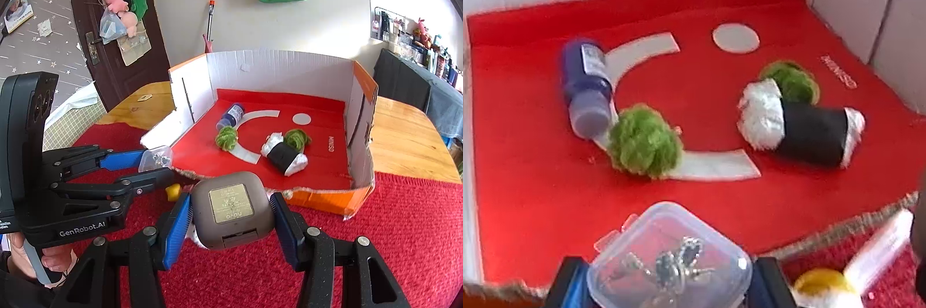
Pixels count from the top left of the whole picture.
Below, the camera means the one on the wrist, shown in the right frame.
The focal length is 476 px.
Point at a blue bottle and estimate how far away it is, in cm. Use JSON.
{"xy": [585, 87], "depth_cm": 24.2}
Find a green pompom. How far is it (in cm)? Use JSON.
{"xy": [645, 141], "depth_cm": 21.2}
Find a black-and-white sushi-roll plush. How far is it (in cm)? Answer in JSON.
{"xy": [804, 129], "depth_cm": 23.0}
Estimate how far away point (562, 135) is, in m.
0.24
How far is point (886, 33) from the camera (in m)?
0.28
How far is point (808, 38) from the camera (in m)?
0.32
